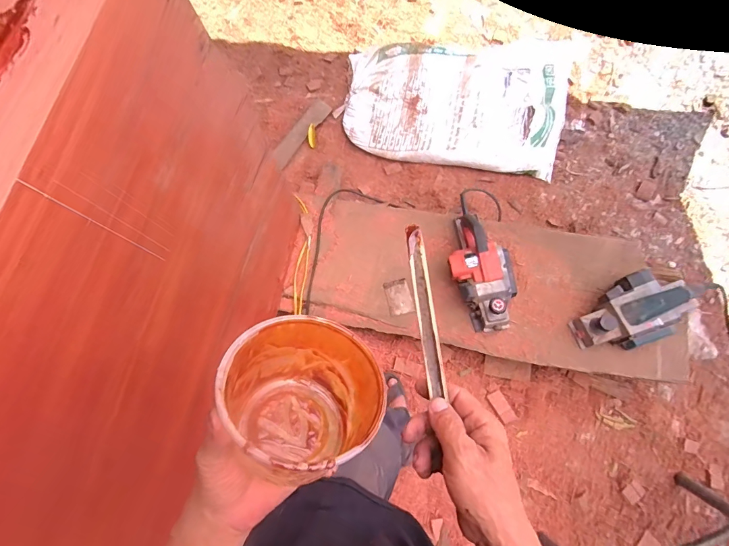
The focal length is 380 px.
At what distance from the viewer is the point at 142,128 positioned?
59.7cm

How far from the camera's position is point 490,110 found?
4.800 feet

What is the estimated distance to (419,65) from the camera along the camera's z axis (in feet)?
5.099

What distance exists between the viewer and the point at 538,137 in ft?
4.712

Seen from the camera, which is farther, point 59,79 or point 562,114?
point 562,114

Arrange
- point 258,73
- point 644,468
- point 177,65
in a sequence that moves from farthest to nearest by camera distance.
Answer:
1. point 258,73
2. point 644,468
3. point 177,65

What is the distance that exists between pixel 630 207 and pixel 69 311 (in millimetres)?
1662

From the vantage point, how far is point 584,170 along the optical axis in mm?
1478

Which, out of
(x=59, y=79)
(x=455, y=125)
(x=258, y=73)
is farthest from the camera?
(x=258, y=73)

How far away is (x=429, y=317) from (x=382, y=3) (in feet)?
6.359

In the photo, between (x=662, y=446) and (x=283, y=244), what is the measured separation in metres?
1.291

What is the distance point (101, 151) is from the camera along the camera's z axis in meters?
0.528

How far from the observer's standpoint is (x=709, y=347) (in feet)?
3.997

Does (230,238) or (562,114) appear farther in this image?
(562,114)

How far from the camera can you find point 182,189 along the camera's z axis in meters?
0.716

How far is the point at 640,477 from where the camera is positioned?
112.9 centimetres

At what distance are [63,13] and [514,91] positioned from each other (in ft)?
4.680

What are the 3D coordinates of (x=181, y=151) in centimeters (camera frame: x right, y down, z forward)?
(-33.1, -22.1, 69.8)

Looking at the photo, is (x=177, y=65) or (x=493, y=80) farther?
(x=493, y=80)

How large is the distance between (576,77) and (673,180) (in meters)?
0.560

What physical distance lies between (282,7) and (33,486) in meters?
2.059

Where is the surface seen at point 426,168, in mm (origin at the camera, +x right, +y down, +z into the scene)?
(242, -409, 1509)

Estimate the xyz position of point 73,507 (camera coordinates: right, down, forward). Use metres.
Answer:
(-0.443, 0.357, 0.586)
